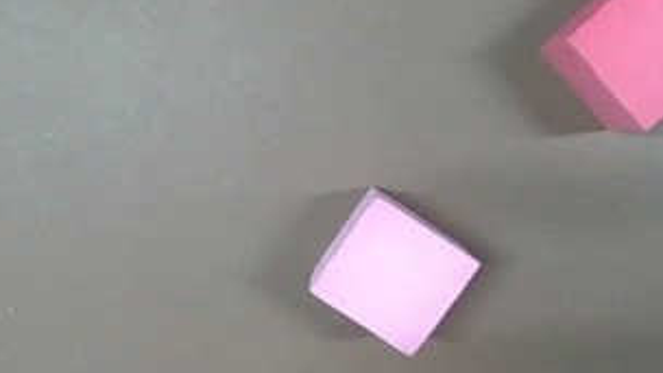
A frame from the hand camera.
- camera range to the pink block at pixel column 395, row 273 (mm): 429
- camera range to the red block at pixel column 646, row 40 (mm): 396
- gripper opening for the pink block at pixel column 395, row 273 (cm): 6.9
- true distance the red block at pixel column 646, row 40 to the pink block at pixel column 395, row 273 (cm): 16.1
